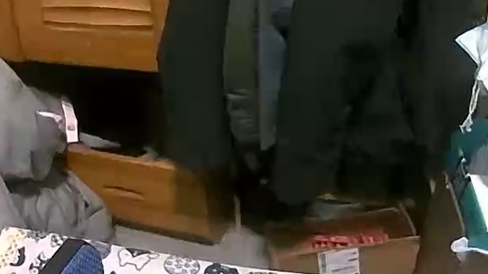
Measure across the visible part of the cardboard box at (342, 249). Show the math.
True span ≈ 28.0 cm
Endpoints: (269, 259), (419, 240)
Apparent span = sqrt((419 - 269)^2 + (259 - 240)^2) = 151 px
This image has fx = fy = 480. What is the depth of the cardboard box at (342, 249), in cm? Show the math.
Depth = focal length * true span / apparent span = 480 * 28.0 / 151 = 89.0 cm
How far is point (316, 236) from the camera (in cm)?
92.1
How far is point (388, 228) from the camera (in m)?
0.907
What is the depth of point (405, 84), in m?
0.741
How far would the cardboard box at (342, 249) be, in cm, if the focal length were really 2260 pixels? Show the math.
Depth = focal length * true span / apparent span = 2260 * 28.0 / 151 = 419.1 cm
